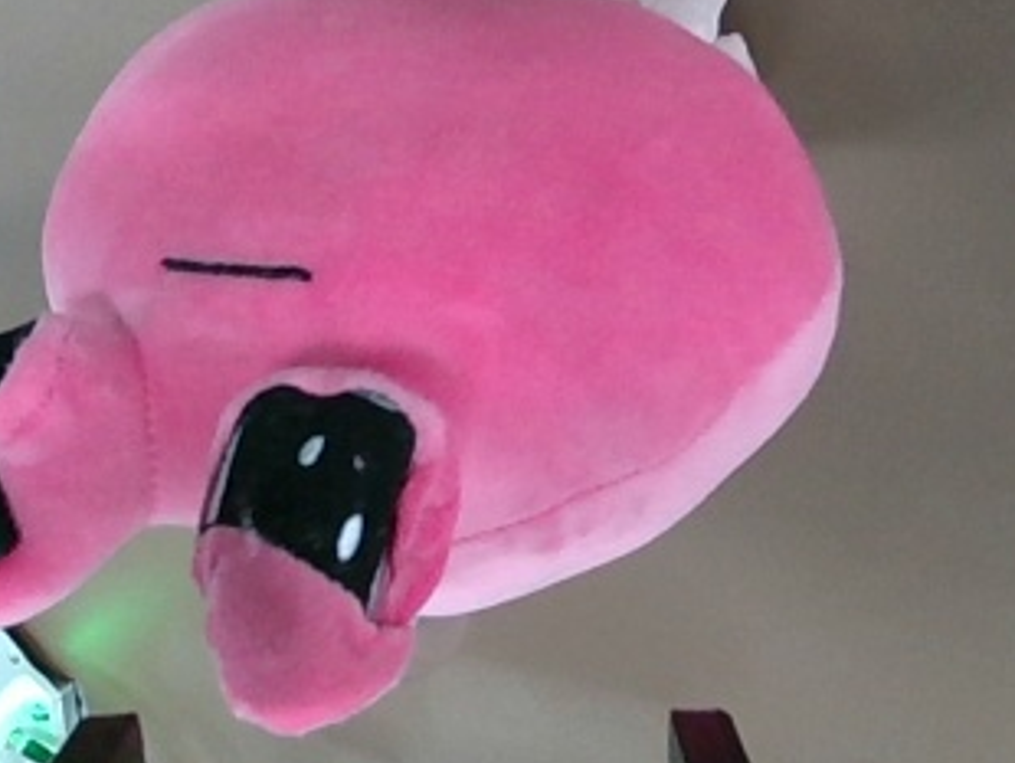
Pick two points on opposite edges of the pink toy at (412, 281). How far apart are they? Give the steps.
Physical span ≈ 17.1 cm
Edges: (14, 514), (755, 81)
Apparent span = √((755 - 14)² + (514 - 81)²) = 858 px
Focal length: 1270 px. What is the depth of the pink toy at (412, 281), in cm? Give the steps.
Distance = focal length × physical span / apparent span = 1270 × 17.1 / 858 = 25.3 cm
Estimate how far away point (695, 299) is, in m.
0.24
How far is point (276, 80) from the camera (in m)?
0.25
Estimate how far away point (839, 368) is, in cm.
57.9
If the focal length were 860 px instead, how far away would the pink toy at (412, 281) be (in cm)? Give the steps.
Distance = focal length × physical span / apparent span = 860 × 17.1 / 858 = 17.1 cm
